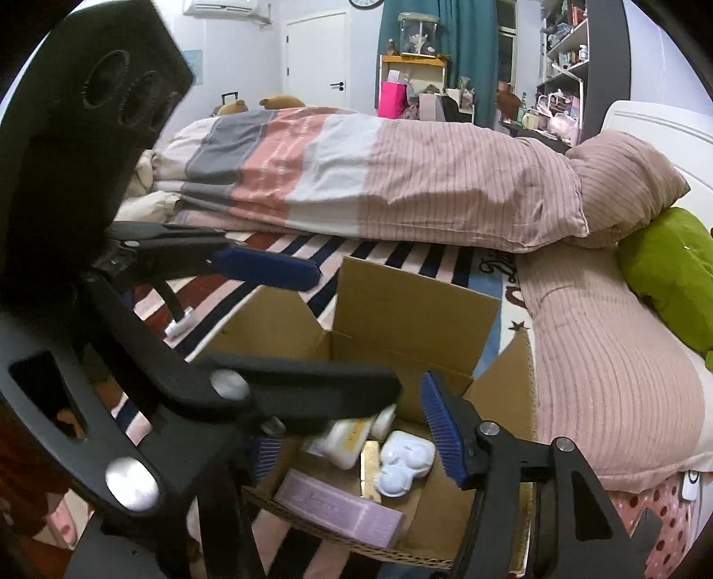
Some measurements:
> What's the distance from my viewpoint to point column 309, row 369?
6.3 centimeters
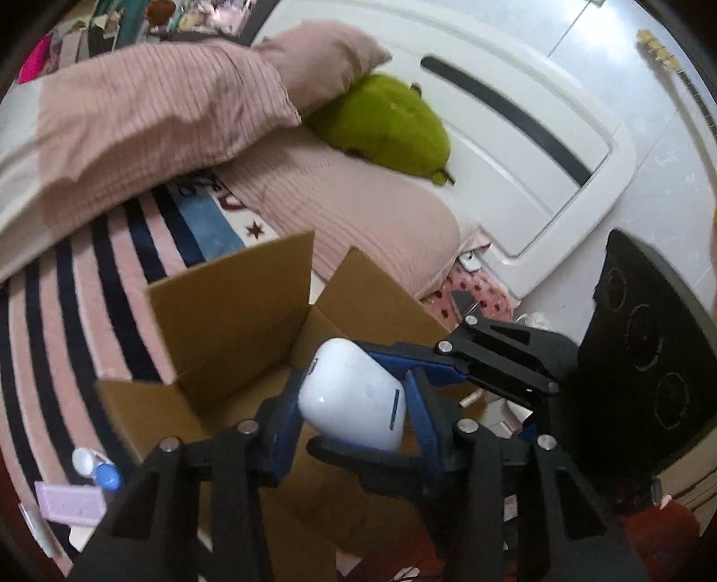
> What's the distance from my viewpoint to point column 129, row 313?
24.3 centimeters
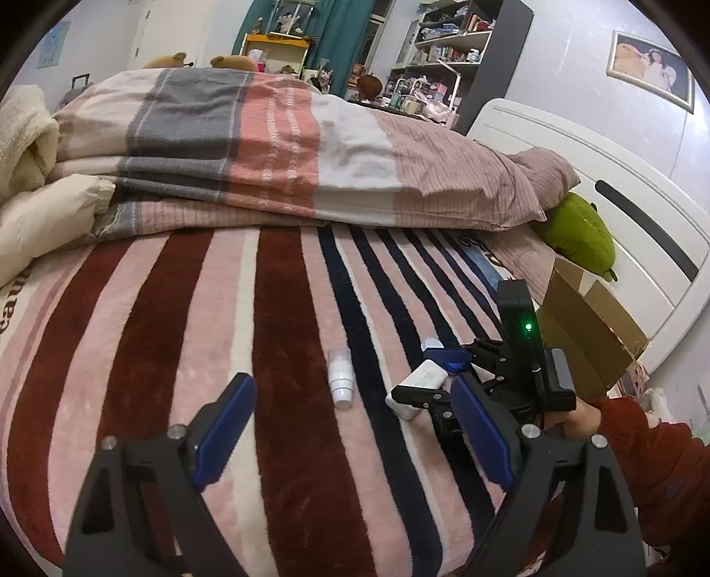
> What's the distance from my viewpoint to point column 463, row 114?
123.0 centimeters
